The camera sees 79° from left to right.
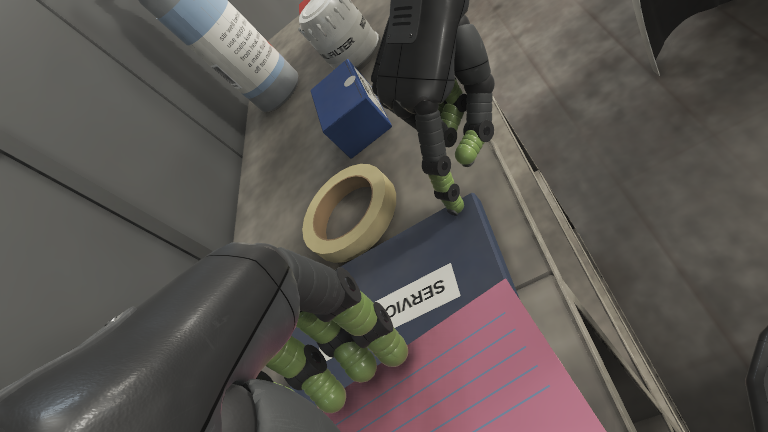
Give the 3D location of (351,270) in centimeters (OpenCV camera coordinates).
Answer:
(-2.9, 4.8, 41.3)

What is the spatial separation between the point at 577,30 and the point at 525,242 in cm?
202.8

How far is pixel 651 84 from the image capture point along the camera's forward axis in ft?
5.509

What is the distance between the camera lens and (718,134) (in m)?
1.444

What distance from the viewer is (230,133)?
71.9cm

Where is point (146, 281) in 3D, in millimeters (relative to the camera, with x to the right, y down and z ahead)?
(-232, 64, 459)

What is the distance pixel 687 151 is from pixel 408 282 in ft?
4.814

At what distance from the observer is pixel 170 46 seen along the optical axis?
2.291 feet

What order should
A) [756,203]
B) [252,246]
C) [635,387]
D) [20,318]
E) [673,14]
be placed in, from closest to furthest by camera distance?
[252,246] < [20,318] < [635,387] < [756,203] < [673,14]

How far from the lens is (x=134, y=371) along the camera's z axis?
0.078 m

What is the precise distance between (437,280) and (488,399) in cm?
17.7

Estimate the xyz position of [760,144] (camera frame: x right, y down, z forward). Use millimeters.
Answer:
(1086, -206, 1357)

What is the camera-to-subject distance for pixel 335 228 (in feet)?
1.588

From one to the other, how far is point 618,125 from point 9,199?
174.4cm

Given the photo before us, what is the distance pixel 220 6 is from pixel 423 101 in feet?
1.434

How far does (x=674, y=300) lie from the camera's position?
4.189 ft

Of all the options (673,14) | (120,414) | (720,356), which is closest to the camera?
(120,414)

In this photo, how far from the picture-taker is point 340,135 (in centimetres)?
50.9

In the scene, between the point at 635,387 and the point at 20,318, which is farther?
the point at 635,387

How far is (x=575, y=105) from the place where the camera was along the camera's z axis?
1.832m

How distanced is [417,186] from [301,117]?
0.285 metres

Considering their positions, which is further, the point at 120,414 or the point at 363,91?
the point at 363,91

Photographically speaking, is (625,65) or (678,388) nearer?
(678,388)
